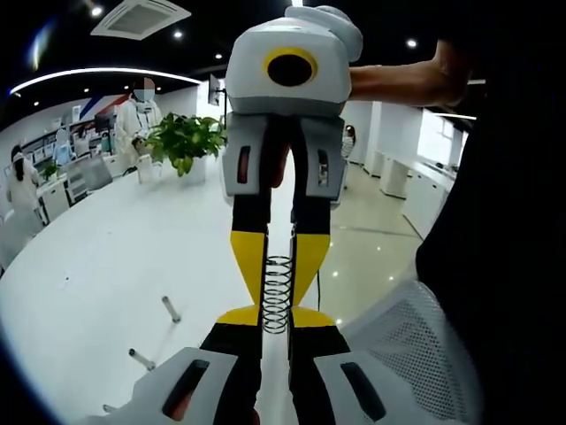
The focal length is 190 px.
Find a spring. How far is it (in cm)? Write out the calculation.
Location: (276, 305)
Opposite edges: (263, 294), (289, 295)
Apparent span = sqrt((289 - 263)**2 + (295 - 294)**2) = 26 px
Actual span ~ 1.6 cm
Distance = focal length * actual span / apparent span = 190 * 1.6 / 26 = 11.7 cm
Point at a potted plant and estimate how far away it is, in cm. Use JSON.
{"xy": [183, 139], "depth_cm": 61.1}
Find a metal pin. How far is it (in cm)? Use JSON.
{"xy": [173, 313], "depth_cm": 22.9}
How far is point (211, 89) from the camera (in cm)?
157.1
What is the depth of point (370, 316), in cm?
17.9
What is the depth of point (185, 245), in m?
0.407
